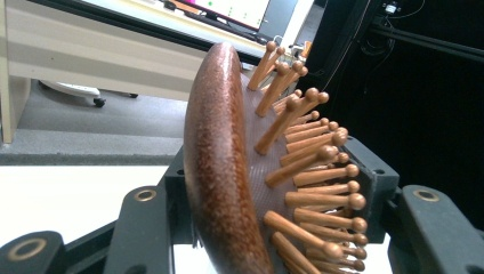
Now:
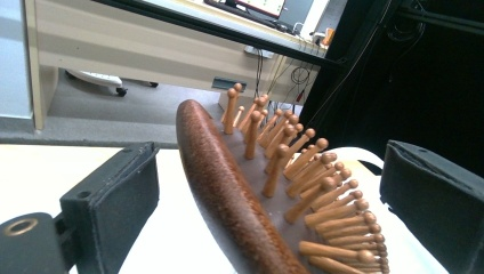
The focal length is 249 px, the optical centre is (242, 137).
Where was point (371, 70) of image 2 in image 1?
[347, 82]
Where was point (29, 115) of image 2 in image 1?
out of view
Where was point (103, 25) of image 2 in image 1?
[80, 36]
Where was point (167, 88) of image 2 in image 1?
[147, 99]
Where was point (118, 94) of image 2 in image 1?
[95, 105]
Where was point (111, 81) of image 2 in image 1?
[88, 92]
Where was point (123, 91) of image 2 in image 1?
[101, 102]
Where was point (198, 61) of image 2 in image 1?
[178, 72]
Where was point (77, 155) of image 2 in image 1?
[48, 175]
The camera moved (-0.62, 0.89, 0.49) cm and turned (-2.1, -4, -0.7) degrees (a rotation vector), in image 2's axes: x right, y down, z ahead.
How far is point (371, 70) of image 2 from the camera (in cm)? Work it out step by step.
In image 1: (347, 82)
Lens distortion: small
Without the rotation = (347, 82) rotated by (2.1, 4, 0.7) degrees = (370, 72)
Disparity in y = 72 - 70 = 2 px, too small to triangulate
Depth by eye ~ 127.5 cm
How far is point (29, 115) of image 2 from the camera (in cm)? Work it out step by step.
In image 1: out of view, so can't triangulate
Depth by eye ~ 109.6 cm
